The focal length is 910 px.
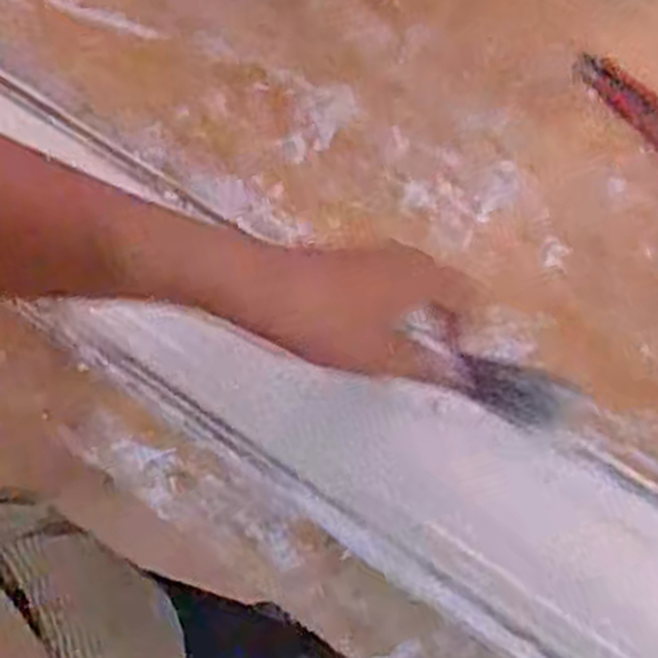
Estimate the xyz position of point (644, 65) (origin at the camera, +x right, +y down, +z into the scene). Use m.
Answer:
(0.250, -0.208, 0.699)

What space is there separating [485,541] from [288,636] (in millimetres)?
135

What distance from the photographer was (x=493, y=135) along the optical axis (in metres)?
0.688

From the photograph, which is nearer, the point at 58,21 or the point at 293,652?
the point at 293,652

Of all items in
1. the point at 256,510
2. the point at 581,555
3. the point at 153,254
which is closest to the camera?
the point at 153,254

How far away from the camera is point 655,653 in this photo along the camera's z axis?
0.508m

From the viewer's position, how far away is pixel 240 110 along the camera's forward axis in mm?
702

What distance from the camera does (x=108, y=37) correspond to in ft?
2.369

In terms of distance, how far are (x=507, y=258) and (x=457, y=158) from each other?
0.292ft

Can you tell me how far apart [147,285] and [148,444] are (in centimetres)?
20.1

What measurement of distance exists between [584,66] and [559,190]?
11.4 cm

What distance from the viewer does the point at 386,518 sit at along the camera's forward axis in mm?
538

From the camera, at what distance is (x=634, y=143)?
26.69 inches

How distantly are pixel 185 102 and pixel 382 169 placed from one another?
164 millimetres

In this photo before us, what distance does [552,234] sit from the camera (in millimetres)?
658

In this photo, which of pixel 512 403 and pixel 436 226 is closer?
pixel 512 403

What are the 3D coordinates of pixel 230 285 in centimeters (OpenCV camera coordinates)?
(-4.8, -2.2, 45.1)

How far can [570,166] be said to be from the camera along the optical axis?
26.60 inches

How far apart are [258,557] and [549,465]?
0.613 ft

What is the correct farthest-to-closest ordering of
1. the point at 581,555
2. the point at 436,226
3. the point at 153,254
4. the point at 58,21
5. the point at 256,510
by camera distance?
the point at 58,21 → the point at 436,226 → the point at 256,510 → the point at 581,555 → the point at 153,254

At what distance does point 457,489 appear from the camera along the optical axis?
53.7 centimetres

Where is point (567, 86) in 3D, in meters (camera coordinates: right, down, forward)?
(0.188, -0.191, 0.700)

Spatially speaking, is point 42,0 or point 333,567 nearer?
point 333,567
